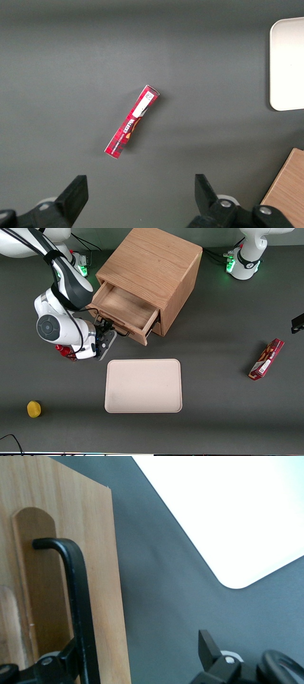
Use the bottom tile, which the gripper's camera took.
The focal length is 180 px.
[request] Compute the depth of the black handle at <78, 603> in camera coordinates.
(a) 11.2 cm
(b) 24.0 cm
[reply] (a) 11.2 cm
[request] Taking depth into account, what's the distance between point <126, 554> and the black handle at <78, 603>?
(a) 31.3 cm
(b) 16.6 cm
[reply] (a) 31.3 cm
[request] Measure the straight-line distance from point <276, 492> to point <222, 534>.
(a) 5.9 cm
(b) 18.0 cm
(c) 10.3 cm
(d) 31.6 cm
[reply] (c) 10.3 cm
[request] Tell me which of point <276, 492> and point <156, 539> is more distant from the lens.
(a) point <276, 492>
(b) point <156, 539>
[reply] (b) point <156, 539>
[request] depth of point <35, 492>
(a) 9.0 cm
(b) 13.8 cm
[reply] (b) 13.8 cm
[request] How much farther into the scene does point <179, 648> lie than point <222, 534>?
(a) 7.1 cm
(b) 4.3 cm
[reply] (a) 7.1 cm
